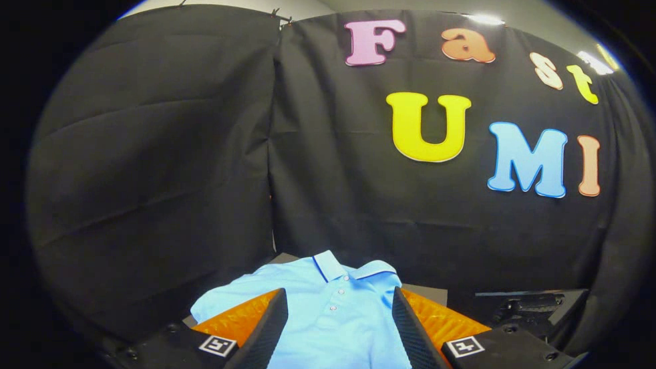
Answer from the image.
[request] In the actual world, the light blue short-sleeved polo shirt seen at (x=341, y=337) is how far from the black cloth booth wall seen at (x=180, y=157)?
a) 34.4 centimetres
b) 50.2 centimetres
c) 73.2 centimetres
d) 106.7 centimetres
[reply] c
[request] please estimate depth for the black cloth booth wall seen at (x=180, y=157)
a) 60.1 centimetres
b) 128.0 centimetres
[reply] a
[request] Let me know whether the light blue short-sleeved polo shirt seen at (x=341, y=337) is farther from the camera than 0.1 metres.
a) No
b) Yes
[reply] b
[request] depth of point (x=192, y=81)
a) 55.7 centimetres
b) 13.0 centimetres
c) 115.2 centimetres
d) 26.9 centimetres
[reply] a
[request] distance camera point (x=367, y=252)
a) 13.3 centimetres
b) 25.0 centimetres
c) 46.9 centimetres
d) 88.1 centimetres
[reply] d
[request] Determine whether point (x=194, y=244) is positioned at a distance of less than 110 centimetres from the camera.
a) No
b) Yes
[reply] b
